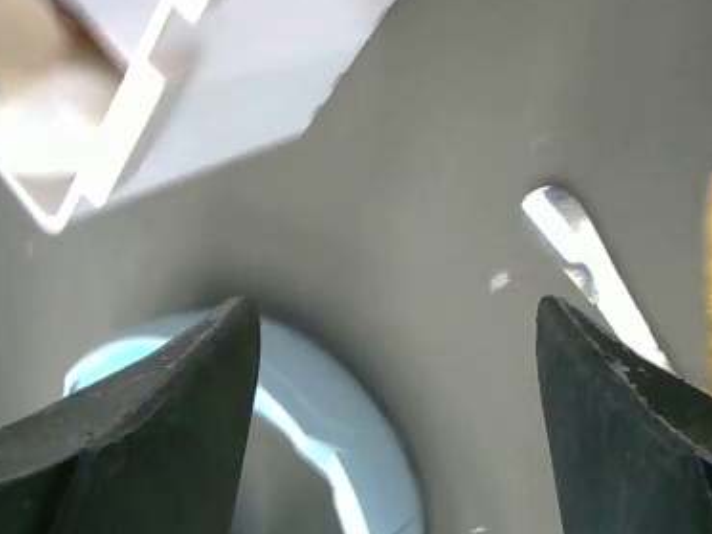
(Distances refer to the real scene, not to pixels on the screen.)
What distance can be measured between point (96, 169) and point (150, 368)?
94mm

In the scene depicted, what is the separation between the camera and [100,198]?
0.190 metres

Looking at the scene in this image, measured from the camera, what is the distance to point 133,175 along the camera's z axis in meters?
0.198

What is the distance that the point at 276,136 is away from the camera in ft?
0.875

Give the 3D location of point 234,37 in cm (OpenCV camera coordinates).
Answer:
(-3.0, -5.7, 18.5)

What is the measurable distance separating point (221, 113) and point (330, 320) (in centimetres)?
11.7

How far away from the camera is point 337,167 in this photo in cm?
28.0

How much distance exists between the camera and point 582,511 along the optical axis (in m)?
0.112

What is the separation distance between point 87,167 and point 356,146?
109mm

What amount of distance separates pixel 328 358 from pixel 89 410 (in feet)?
0.721

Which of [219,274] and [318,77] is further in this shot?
[219,274]

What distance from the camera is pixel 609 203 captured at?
0.738 feet

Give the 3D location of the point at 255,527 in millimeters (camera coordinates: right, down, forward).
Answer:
(-49, 127, 382)

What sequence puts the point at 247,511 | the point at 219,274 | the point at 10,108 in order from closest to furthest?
the point at 10,108 < the point at 219,274 < the point at 247,511

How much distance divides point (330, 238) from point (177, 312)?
106 millimetres

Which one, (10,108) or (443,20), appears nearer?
(10,108)

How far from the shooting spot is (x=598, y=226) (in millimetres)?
229

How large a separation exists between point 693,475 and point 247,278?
270 millimetres

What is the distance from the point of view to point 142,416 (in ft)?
0.296

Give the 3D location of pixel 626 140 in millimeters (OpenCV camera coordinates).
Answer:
(80, -37, 215)

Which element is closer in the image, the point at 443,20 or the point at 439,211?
the point at 443,20

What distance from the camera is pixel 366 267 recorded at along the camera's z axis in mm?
288

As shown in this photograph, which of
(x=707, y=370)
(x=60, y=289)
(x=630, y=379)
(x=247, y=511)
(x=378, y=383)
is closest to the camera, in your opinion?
(x=630, y=379)
